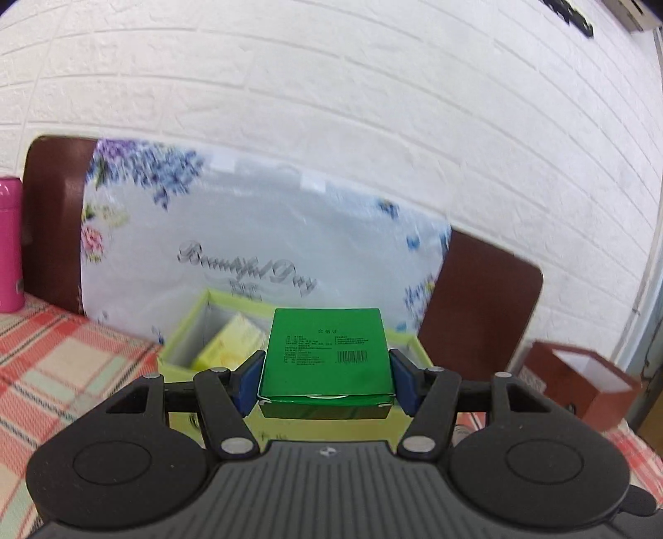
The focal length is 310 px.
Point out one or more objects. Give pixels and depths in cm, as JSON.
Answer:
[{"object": "dark brown headboard", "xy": [485, 299], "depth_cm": 40.9}, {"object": "flat green box", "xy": [327, 357], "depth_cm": 14.0}, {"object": "brown open box", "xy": [580, 377], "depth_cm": 33.8}, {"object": "light-green open bin", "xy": [182, 344], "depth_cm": 27.0}, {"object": "flowered plastic bag", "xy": [257, 232], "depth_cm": 34.7}, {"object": "yellow box", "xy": [232, 344], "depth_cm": 30.2}]

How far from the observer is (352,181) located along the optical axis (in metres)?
0.36

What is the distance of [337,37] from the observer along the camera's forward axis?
0.30m

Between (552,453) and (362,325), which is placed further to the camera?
(362,325)

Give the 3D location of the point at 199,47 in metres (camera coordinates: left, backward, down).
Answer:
(0.163, -0.285, -0.299)

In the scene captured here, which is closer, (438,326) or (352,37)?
(352,37)

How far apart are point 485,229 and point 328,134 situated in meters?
0.26

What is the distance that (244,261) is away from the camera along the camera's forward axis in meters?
0.35

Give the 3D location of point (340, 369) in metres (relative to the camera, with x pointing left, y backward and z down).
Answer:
(-0.006, -0.134, 0.040)

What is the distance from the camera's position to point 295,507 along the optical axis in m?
0.04

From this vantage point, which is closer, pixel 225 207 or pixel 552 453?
pixel 552 453

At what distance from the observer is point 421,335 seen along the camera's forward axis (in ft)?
1.36

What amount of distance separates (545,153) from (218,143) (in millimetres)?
489

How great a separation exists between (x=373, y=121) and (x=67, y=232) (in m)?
0.44

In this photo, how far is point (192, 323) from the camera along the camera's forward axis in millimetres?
303

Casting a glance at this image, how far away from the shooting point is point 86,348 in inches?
11.45

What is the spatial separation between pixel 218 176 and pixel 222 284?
129 mm

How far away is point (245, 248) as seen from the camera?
1.150ft
